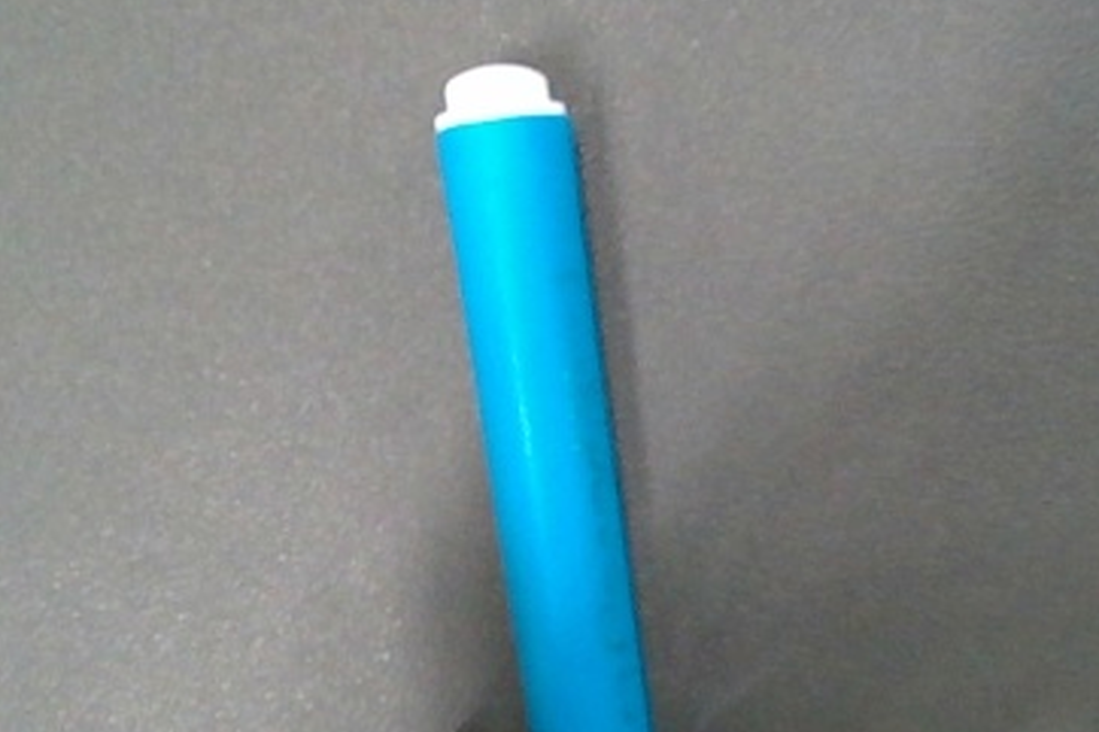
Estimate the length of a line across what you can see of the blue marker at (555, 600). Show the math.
Real size ≈ 1.5 cm
Endpoints: (511, 607), (632, 590)
Apparent size = √((632 - 511)² + (607 - 590)²) = 122 px
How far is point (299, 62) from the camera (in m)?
0.144
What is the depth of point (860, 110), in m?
0.142
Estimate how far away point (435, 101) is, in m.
0.144
